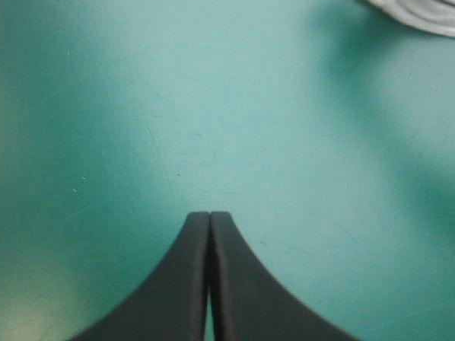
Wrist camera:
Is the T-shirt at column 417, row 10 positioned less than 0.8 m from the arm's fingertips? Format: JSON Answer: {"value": true}
